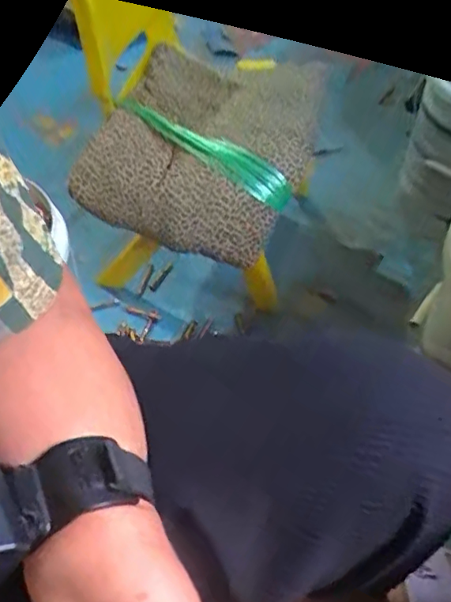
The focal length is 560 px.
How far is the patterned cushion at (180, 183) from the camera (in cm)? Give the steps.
Edges: (313, 63), (229, 265)
Real size ≈ 30.7 cm
Size in pixels = √((313 − 229)² + (265 − 63)²) = 219 px
Distance = focal length × real size ÷ size in pixels = 560 × 30.7 ÷ 219 = 78.5 cm
